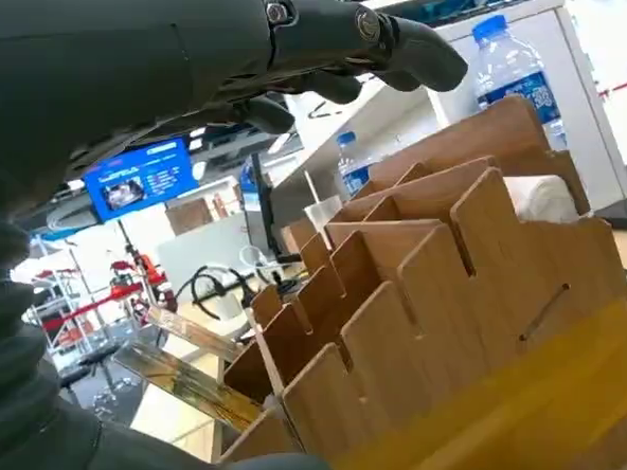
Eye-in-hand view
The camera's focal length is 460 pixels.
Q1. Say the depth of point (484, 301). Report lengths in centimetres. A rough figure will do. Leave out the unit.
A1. 14

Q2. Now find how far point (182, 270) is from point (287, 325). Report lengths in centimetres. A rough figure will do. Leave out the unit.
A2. 150

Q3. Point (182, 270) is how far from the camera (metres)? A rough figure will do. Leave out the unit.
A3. 1.67

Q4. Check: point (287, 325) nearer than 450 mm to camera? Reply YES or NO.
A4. YES.

